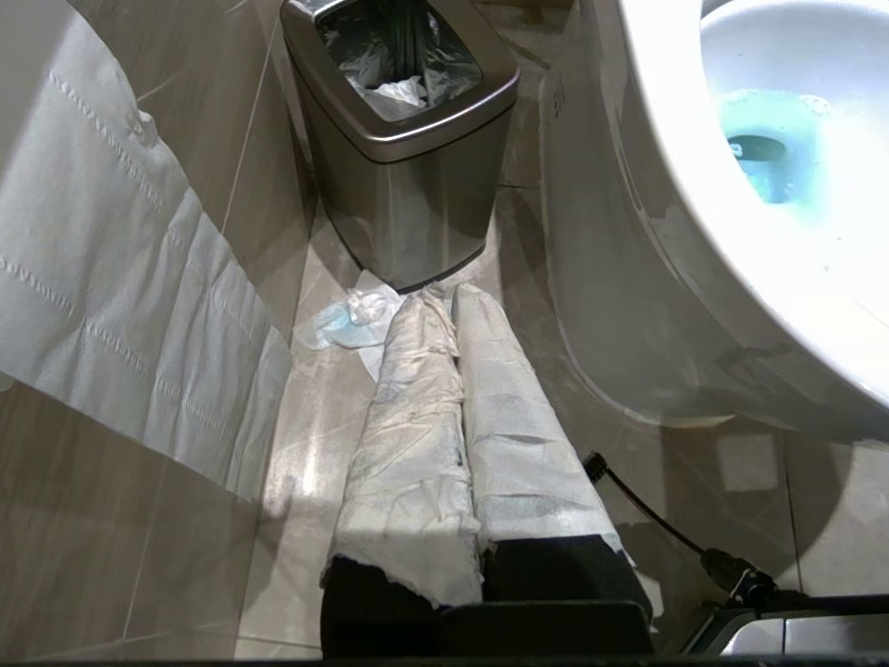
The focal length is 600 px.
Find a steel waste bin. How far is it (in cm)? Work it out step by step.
Location: (398, 184)
Edges: (311, 151), (511, 122)
Span in pixels = √((511 − 311)² + (151 − 122)²) = 202 px
Actual span ≈ 23.1 cm
Depth = focal length × actual span ÷ span in pixels = 600 × 23.1 ÷ 202 = 68.6 cm
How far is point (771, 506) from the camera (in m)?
0.688
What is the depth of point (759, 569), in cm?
66.0
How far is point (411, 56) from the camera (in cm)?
71.3
